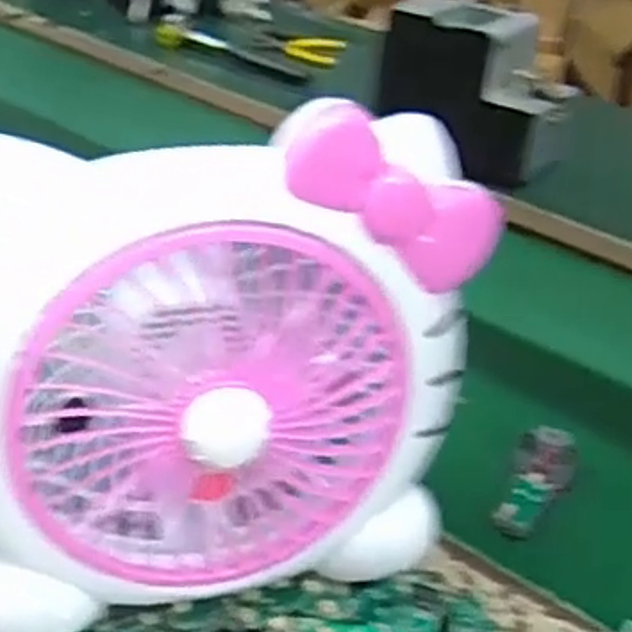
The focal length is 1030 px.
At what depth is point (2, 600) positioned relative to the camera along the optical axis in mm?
507

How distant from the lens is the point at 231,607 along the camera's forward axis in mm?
542

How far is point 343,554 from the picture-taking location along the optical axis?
1.763 ft

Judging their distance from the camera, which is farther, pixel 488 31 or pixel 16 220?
pixel 488 31

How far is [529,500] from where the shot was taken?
638mm

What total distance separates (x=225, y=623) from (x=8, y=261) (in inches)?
8.78

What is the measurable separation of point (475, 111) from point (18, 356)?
72.7 centimetres

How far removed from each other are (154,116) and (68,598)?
2.585 feet

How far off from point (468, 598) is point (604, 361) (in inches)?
20.11

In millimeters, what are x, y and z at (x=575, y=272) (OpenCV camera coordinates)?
(256, -43, 1009)

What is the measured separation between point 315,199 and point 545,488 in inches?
11.64

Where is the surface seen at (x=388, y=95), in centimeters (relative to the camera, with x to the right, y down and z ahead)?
(7.7, -23.5, 108.9)

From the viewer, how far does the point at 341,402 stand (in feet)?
1.63

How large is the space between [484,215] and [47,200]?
0.20m

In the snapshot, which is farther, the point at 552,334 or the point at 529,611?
the point at 552,334

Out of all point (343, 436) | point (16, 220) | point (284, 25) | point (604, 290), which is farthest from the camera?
point (284, 25)

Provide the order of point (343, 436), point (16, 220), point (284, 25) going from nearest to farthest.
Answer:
1. point (16, 220)
2. point (343, 436)
3. point (284, 25)

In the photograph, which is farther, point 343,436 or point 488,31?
point 488,31

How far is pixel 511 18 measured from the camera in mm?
1053

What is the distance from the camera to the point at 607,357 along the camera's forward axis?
1012 mm

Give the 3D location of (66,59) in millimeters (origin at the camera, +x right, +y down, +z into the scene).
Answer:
(-308, -317, 1272)

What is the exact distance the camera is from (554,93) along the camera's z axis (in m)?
1.05

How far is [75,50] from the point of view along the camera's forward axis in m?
1.27
